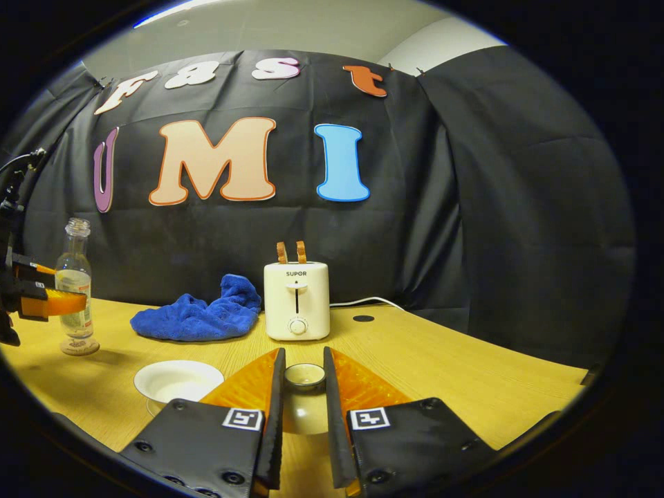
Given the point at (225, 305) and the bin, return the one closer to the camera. I can't find the bin in this picture.
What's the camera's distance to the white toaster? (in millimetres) The distance from the camera to the white toaster is 402 millimeters.
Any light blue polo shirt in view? Nope
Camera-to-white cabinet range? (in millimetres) This photo doesn't show any white cabinet.
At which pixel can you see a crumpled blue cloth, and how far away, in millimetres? (195, 315), 398 millimeters
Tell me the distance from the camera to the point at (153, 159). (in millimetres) The range from the camera to the point at (153, 159) is 481 millimeters.
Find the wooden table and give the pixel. (451, 373)
